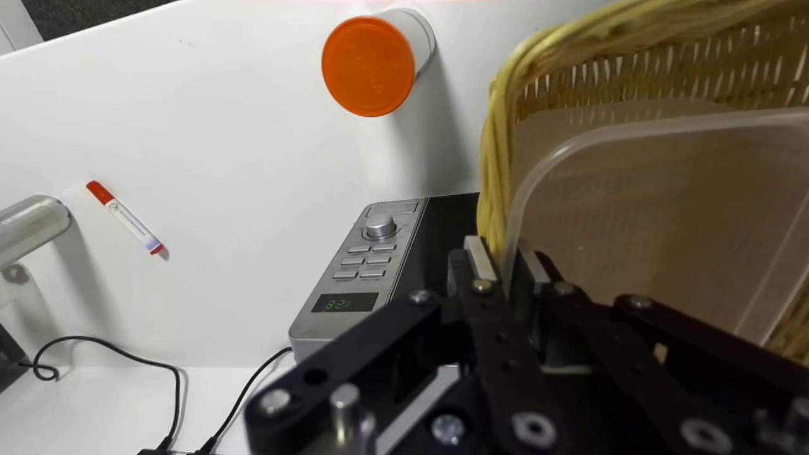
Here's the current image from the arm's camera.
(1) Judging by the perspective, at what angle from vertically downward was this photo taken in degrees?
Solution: 32
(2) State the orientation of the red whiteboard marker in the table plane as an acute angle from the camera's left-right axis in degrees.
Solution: 52
